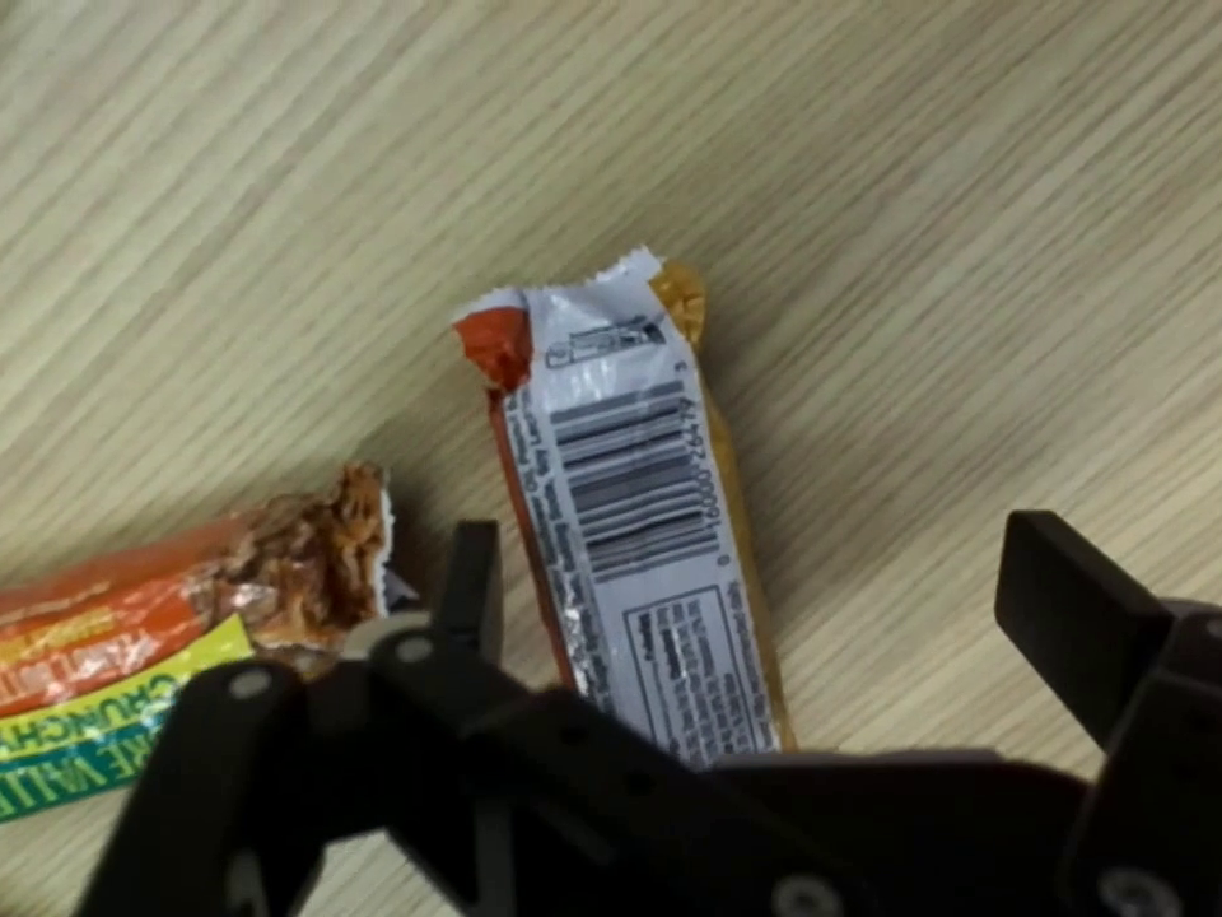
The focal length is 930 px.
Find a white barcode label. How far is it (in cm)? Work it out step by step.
Location: (603, 415)
Opposite edges: (537, 544), (723, 497)
Apparent span = √((723 - 537)² + (544 - 497)²) = 192 px
Actual span ≈ 3.4 cm
Depth = focal length × actual span / apparent span = 930 × 3.4 / 192 = 16.5 cm
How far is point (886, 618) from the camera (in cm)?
19.6
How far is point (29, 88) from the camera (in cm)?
17.3
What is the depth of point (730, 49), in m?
0.175
